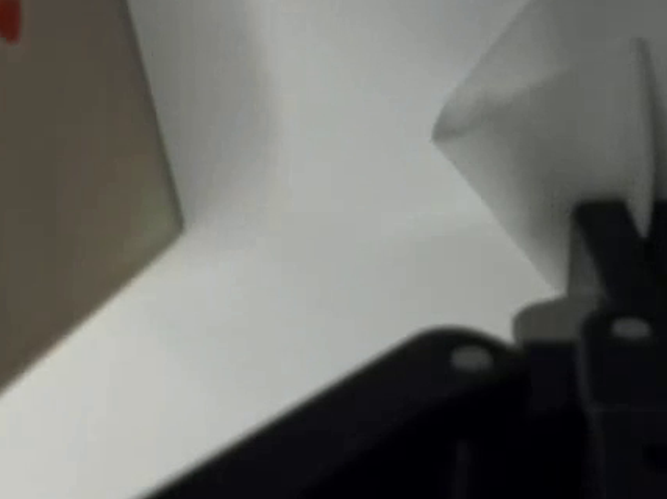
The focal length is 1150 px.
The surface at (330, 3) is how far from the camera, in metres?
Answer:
0.173
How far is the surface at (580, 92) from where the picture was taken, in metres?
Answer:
0.165
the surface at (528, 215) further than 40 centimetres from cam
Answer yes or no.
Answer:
no
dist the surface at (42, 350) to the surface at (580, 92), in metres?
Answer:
0.083
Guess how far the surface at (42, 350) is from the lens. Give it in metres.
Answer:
0.149
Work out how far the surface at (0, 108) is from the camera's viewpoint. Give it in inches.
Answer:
5.7
